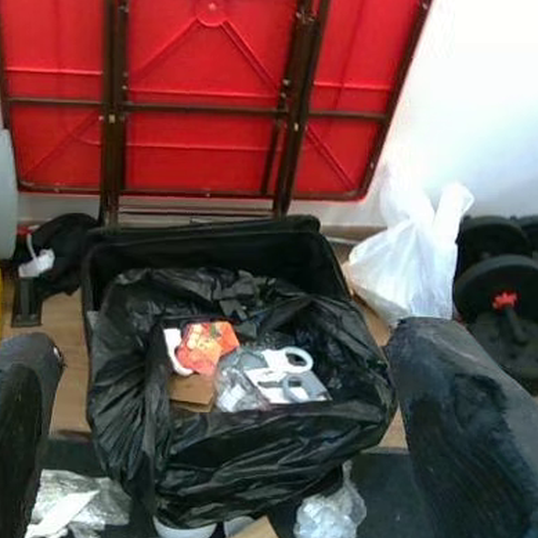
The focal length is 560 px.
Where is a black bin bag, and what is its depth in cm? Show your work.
Pixel: (230, 383)
Edge pixels: (226, 225), (249, 513)
Size in the image = sqrt((249 - 226)^2 + (513 - 225)^2) = 289 px
Actual size: about 48.1 cm
Distance = focal length * actual size / size in the image = 560 * 48.1 / 289 = 93.2 cm
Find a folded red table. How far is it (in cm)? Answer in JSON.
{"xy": [209, 57], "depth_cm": 109.6}
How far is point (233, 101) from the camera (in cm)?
115.5
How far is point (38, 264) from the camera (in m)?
1.24
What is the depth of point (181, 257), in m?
1.03
